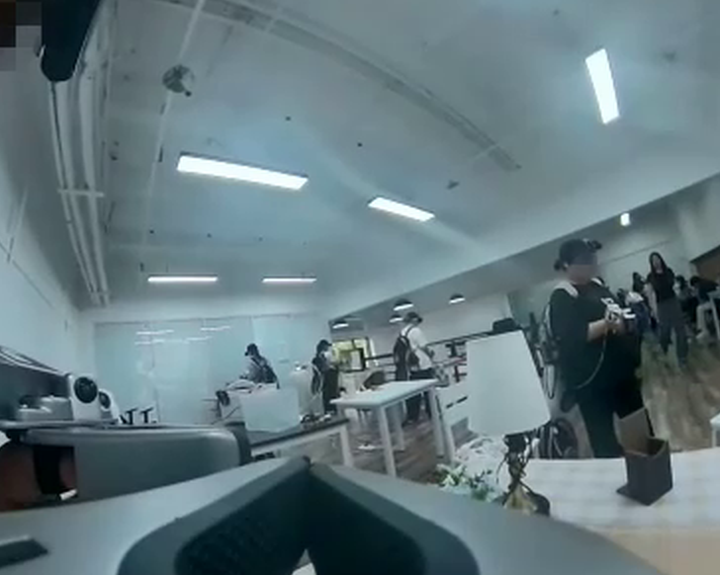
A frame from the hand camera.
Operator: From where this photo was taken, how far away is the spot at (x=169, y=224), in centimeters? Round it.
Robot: The spot at (x=169, y=224) has a depth from the camera of 394 cm.
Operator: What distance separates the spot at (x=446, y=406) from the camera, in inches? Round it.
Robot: The distance between the lens and the spot at (x=446, y=406) is 67 in.
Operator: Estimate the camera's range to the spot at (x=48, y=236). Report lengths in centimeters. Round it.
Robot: Seen from the camera, the spot at (x=48, y=236) lies at a depth of 208 cm.
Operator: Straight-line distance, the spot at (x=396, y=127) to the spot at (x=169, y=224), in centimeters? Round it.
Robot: The distance separating the spot at (x=396, y=127) and the spot at (x=169, y=224) is roughly 350 cm.
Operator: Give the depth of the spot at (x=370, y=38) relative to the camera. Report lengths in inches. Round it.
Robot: The spot at (x=370, y=38) sits 78 in from the camera.
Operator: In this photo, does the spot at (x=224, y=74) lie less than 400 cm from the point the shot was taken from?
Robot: Yes
